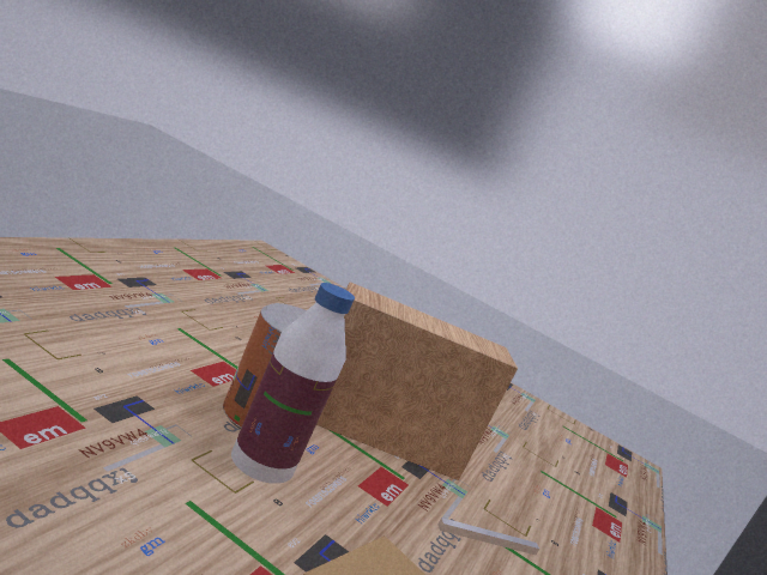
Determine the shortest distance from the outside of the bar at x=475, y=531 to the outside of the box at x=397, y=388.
8.5 centimeters.
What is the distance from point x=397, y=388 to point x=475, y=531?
15.3 centimeters.
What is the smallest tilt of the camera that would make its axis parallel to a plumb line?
77 degrees.
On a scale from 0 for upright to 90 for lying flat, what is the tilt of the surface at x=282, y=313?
90 degrees.
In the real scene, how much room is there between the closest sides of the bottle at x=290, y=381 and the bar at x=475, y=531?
14.0 centimeters.
